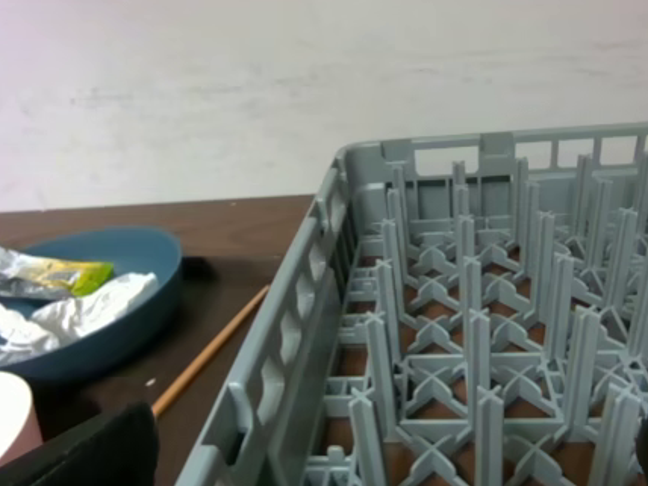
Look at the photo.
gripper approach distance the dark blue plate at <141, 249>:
0.353 m.
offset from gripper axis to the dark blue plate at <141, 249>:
0.239 m left and 0.113 m down.
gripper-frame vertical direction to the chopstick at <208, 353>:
Down.
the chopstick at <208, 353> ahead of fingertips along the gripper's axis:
0.235 m.
